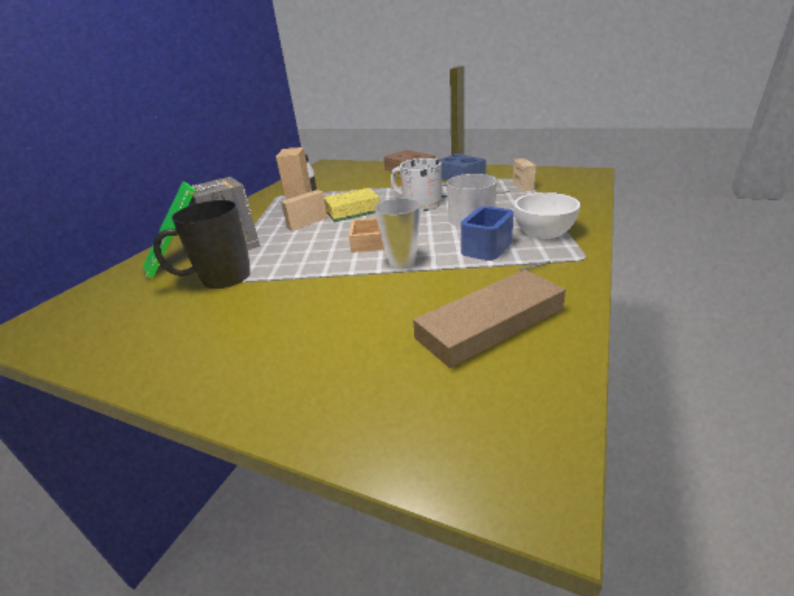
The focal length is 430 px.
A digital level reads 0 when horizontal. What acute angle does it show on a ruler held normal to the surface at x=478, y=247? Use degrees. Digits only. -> 0
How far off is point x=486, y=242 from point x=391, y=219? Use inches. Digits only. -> 6.0
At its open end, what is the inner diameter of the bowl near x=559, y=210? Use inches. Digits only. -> 3.8
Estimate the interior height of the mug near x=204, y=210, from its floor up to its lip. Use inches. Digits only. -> 4.3
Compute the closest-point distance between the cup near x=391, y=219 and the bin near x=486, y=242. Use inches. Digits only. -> 2.7
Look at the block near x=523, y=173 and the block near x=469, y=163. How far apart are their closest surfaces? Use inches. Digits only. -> 3.2
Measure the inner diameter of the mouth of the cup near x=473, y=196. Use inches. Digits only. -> 3.4
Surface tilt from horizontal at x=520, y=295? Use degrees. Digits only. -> 0
